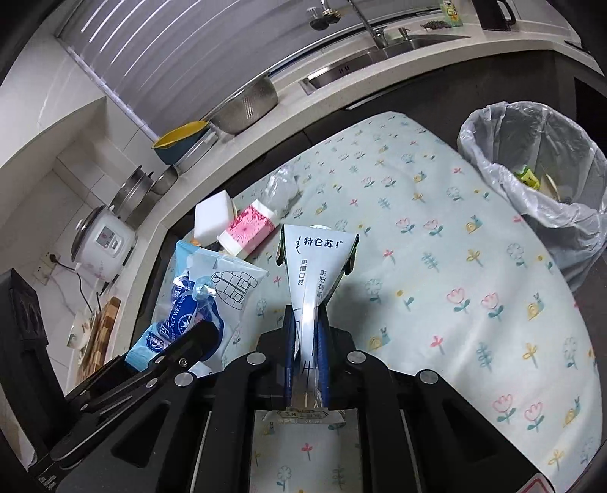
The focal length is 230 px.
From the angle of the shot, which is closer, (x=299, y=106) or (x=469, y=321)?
(x=469, y=321)

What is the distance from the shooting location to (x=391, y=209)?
0.806 ft

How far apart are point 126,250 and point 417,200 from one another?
2.904 ft

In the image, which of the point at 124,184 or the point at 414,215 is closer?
the point at 414,215

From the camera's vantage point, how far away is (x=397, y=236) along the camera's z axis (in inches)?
8.75

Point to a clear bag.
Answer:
[539,167]

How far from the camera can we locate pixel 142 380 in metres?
0.082

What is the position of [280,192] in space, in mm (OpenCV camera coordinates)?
(-35, -90, 328)

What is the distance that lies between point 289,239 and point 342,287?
4.61 inches

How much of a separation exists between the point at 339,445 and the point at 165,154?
1.050 metres

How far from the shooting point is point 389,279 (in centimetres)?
20.2

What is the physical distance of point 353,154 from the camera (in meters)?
0.352

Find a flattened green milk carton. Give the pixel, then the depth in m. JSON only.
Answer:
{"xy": [315, 266], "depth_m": 0.117}

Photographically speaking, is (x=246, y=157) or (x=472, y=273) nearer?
(x=472, y=273)

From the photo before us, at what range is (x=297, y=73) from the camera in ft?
2.576

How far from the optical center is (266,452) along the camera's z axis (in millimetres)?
162

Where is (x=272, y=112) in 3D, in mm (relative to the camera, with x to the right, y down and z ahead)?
(-95, -423, 601)

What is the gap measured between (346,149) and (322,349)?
36.7 centimetres

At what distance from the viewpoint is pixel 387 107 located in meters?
0.449
